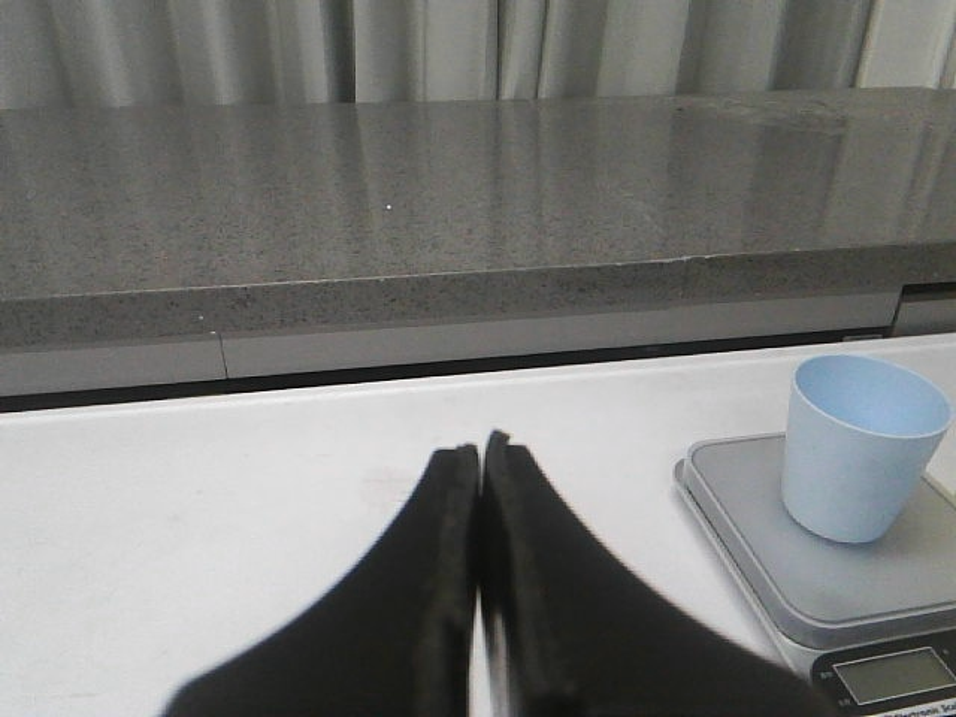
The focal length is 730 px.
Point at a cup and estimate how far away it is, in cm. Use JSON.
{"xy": [874, 454], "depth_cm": 35.3}
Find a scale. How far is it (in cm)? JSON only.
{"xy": [858, 616], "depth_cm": 35.8}
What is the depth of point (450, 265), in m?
0.58
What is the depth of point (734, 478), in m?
0.45
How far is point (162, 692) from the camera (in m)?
0.36
